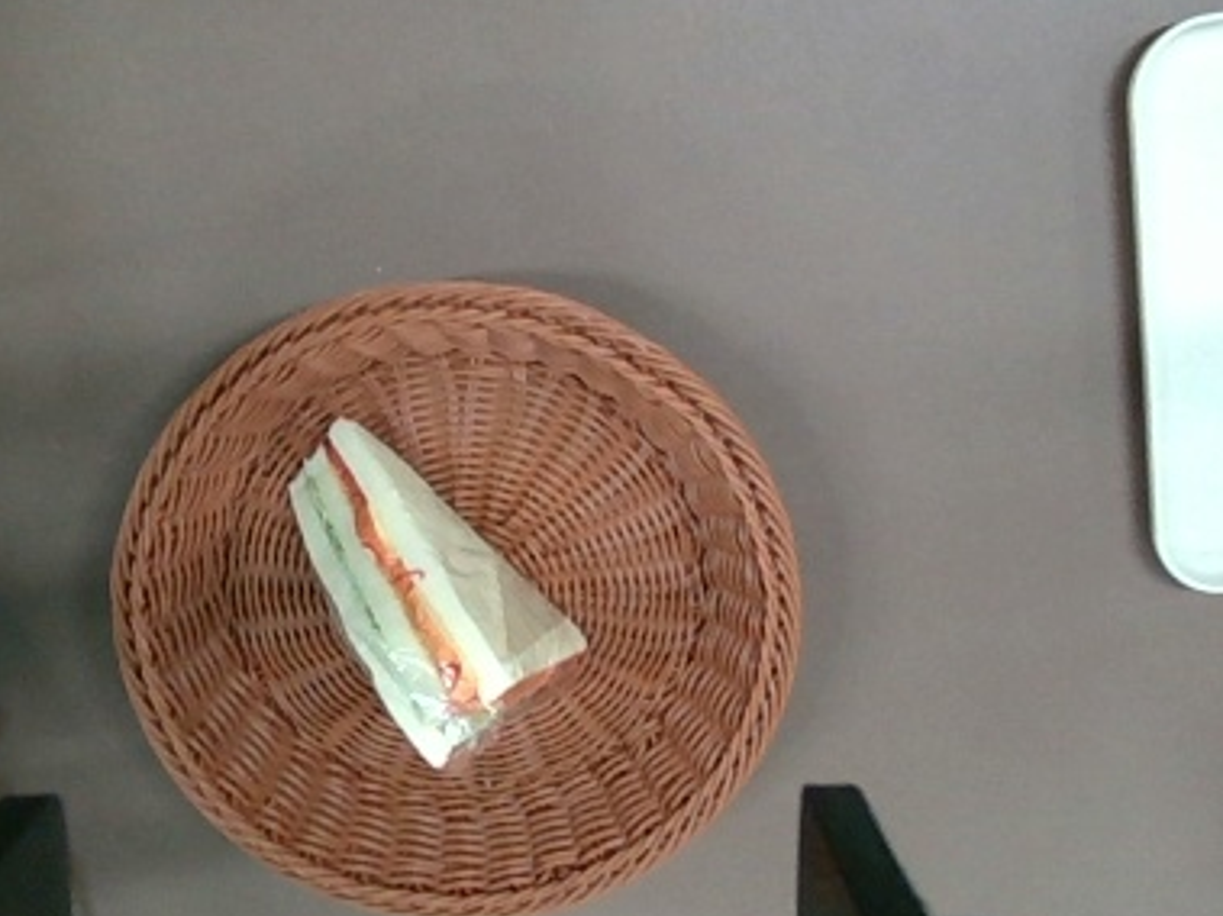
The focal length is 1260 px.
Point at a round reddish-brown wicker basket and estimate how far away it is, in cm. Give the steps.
Location: (576, 443)
Opposite edges: (114, 601), (798, 601)
Size in the image = 798 - 114 = 684 px
Physical size ≈ 29.0 cm
Distance = focal length · physical size / size in the image = 1260 · 29.0 / 684 = 53.4 cm
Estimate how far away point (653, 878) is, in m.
0.629
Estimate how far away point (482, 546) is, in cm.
54.1
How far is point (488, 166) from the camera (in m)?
0.545
